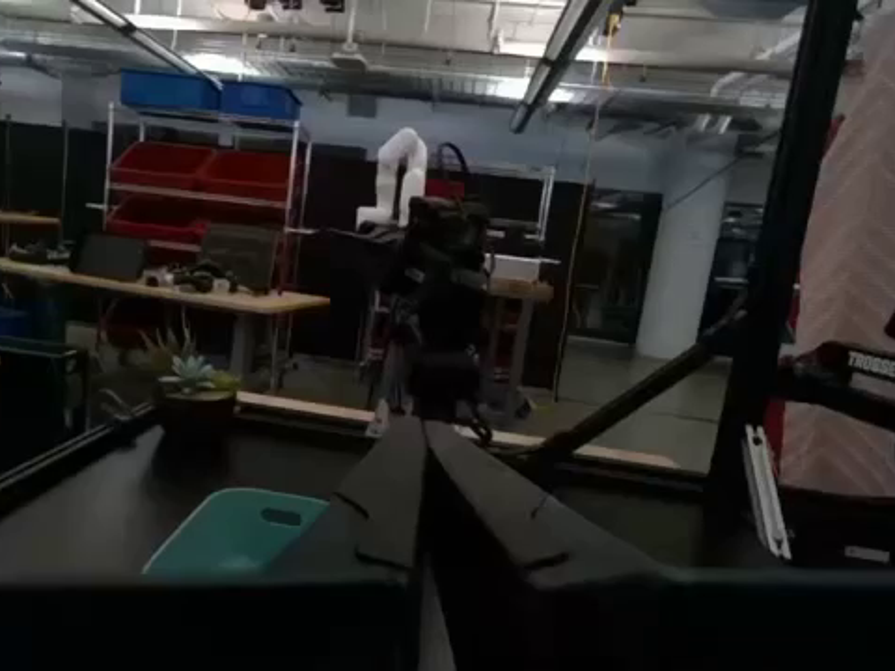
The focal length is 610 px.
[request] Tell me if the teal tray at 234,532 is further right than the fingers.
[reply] No.
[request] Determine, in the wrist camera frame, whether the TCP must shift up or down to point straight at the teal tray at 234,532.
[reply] It has to go down to point at the teal tray at 234,532.
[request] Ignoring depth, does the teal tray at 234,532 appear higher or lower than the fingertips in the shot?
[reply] In the shot, the teal tray at 234,532 appears lower than the fingertips.
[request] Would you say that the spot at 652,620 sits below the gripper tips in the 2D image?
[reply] Yes.
